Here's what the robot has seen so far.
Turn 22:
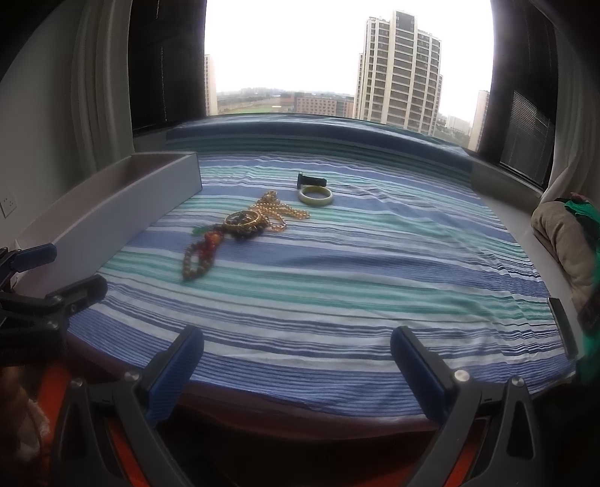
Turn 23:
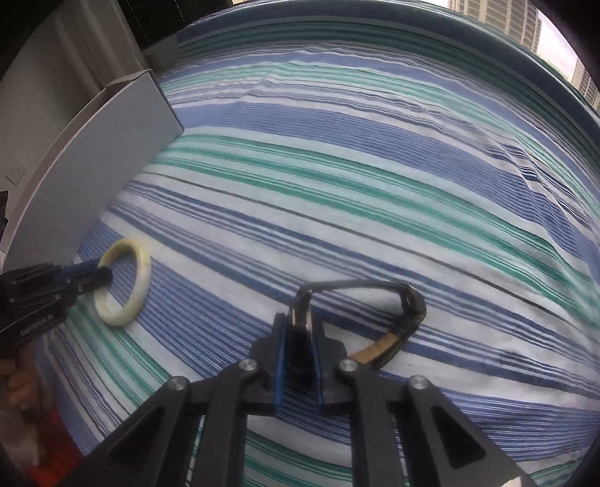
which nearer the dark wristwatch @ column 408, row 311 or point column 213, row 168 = dark wristwatch @ column 408, row 311
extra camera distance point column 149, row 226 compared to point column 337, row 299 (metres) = 0.05
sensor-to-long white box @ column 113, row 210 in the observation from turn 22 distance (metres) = 0.31
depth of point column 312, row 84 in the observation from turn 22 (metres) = 0.85
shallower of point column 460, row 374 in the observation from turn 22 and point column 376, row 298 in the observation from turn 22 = point column 460, row 374 in the observation from turn 22
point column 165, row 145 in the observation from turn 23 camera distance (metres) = 0.23
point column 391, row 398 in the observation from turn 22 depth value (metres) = 0.19
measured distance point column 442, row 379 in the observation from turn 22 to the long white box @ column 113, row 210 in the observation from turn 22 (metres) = 0.47
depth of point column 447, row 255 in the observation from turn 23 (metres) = 0.13
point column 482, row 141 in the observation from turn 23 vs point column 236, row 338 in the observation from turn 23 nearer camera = point column 236, row 338 in the observation from turn 23
